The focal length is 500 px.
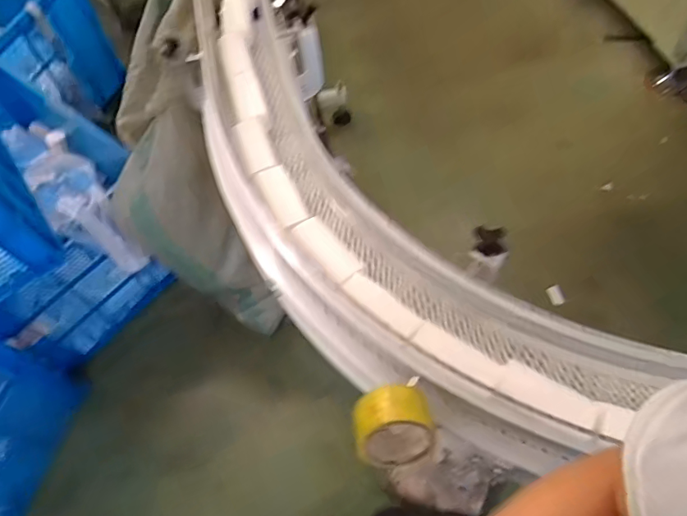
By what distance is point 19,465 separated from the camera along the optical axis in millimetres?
1334

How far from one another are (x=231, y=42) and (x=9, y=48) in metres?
1.21

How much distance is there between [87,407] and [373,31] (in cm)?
188.9

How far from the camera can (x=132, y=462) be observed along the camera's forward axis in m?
1.39

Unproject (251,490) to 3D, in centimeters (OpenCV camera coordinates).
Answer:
(-24.8, 62.7, 134.3)

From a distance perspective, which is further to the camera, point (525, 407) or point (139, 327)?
point (139, 327)

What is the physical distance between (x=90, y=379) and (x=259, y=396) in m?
0.51

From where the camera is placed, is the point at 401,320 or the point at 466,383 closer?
the point at 466,383

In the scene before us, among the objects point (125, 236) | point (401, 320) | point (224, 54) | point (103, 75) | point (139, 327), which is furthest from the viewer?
point (103, 75)

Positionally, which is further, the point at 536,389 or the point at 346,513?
the point at 346,513

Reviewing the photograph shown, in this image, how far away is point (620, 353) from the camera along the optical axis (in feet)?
1.96

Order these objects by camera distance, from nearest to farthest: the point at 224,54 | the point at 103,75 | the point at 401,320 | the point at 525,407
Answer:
1. the point at 525,407
2. the point at 401,320
3. the point at 224,54
4. the point at 103,75

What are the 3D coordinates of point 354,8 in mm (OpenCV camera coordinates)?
(53, -1137, 2251)

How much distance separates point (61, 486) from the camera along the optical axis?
136.9 centimetres

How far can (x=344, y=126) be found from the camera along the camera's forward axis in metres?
1.99

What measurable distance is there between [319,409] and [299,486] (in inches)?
8.15

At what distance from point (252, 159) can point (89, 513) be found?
3.683 ft

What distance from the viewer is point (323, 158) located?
2.635 ft

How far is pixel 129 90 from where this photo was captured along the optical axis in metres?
1.27

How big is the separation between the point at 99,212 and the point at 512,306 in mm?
1026

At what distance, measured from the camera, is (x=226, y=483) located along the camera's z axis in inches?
53.15

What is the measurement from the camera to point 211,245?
1222 millimetres

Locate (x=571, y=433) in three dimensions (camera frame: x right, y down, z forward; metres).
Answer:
(0.250, 0.192, 0.542)
